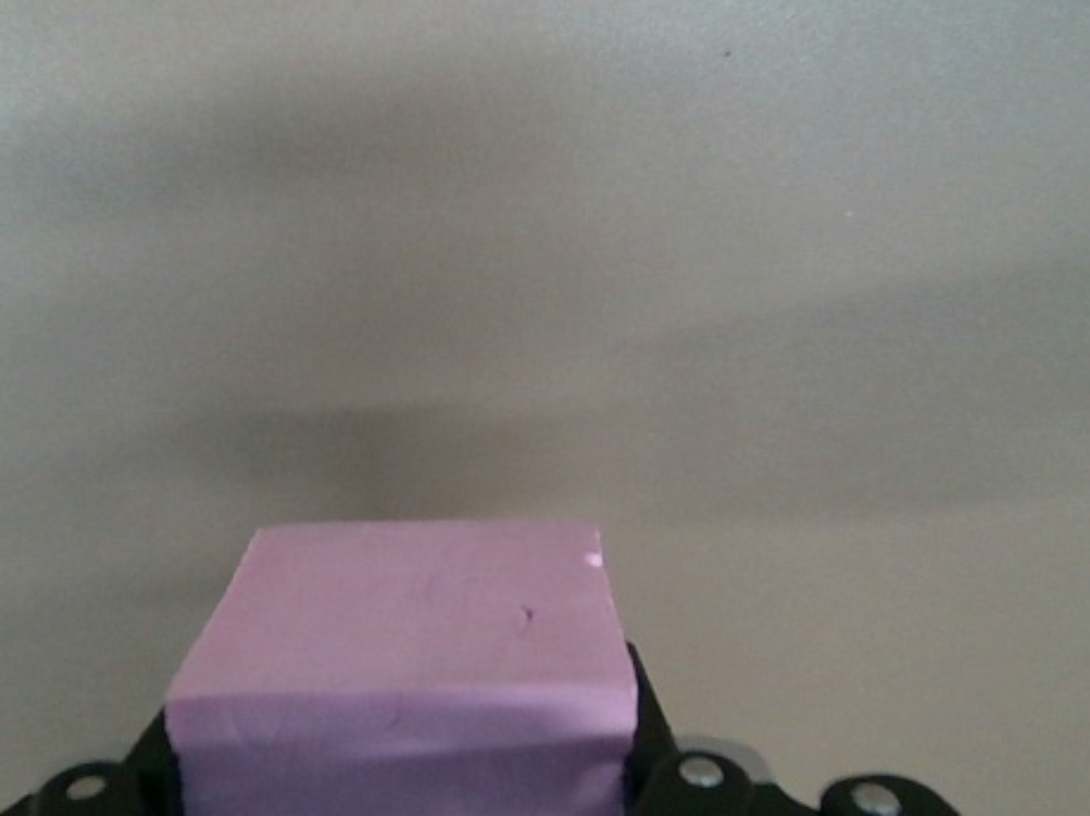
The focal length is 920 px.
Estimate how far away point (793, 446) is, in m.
0.28
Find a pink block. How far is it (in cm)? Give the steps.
Location: (398, 707)
Edges: (167, 714), (634, 714)
Apparent span = 634 − 167 = 467 px
Physical span ≈ 6.2 cm
Depth = focal length × physical span / apparent span = 920 × 6.2 / 467 = 12.2 cm
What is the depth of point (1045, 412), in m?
0.27
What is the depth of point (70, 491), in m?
0.30
